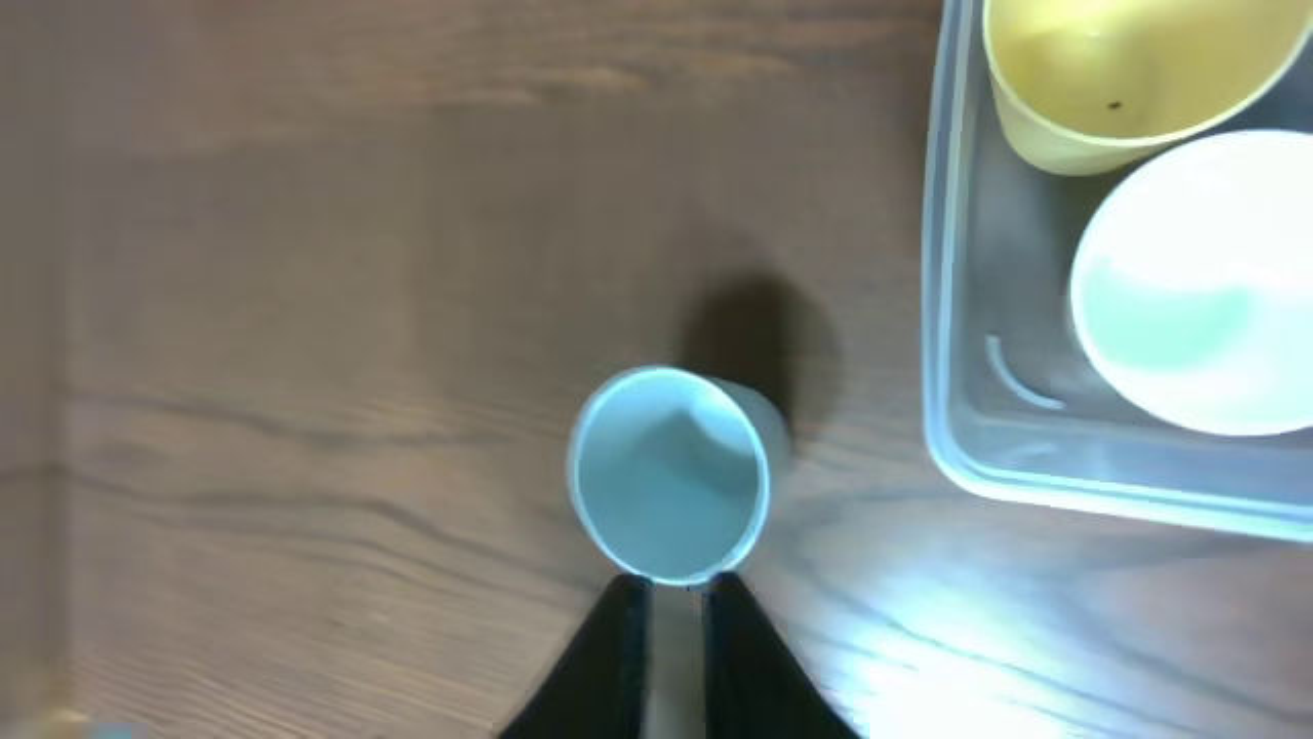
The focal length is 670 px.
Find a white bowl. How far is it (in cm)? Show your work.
Position in the image: (1203, 278)
Edges: (1190, 142), (1190, 428)
Apparent size = 428 - 142 = 286 px
True size ≈ 7.4 cm
Distance from the camera = focal length · true size / apparent size = 670 · 7.4 / 286 = 17.3 cm
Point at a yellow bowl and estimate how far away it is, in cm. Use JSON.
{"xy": [1119, 83], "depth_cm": 24.5}
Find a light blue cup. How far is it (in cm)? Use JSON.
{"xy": [671, 477], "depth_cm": 30.5}
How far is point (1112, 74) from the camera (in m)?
0.246
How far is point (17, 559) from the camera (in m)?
0.574
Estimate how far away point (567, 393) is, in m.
0.351
